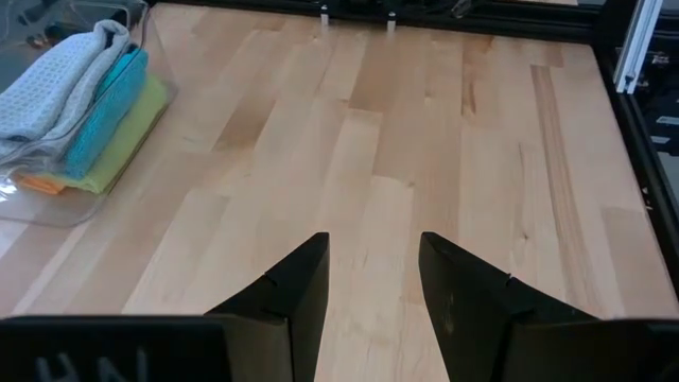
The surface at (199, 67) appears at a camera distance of 492 millimeters.
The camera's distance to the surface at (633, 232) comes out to 334 millimeters.
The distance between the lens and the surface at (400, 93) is 453 millimeters.
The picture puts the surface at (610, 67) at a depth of 476 millimeters.
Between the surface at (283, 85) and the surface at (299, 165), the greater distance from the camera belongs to the surface at (283, 85).
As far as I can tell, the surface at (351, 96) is 452 millimeters from the camera.
